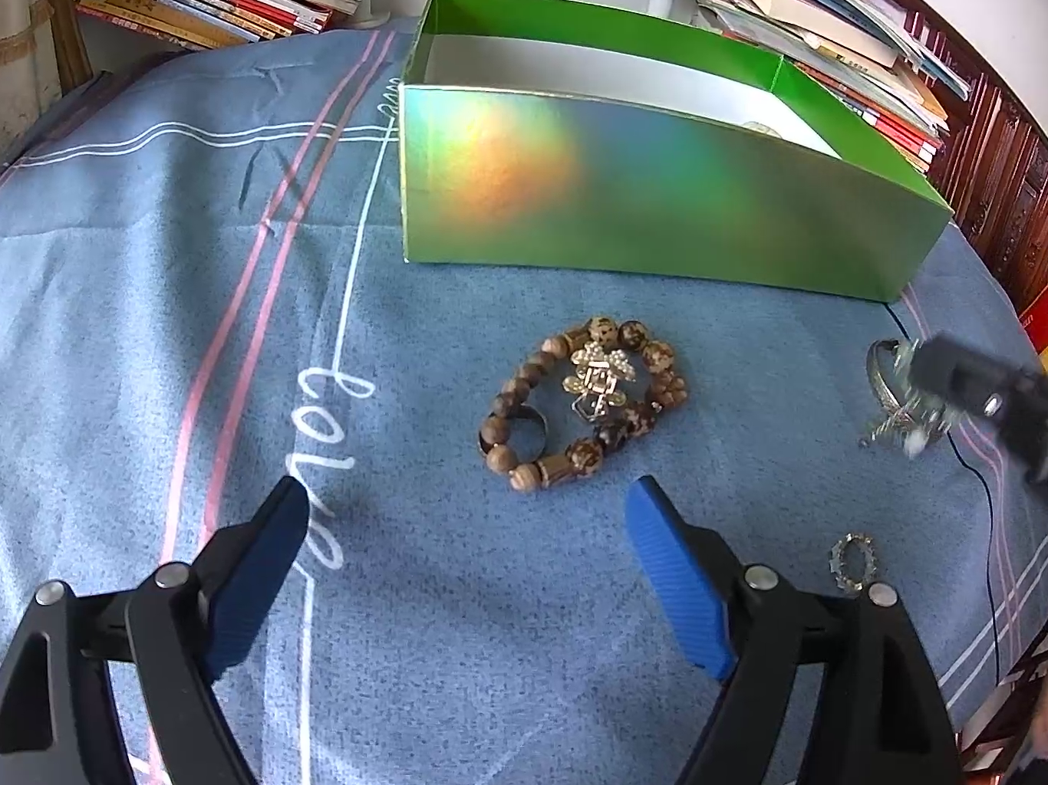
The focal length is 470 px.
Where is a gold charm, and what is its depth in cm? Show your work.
Position in the image: (599, 371)
Endpoints: (573, 393), (628, 360)
Apparent span = sqrt((628 - 573)^2 + (393 - 360)^2) = 64 px
True span: about 2.0 cm
Distance = focal length * true span / apparent span = 470 * 2.0 / 64 = 14.7 cm
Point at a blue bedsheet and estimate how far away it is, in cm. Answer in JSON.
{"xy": [181, 309], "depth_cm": 16.1}
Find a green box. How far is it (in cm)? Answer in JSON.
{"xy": [581, 136], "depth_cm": 13.2}
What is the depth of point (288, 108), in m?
0.269
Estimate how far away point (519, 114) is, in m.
0.127
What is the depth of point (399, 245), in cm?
18.6
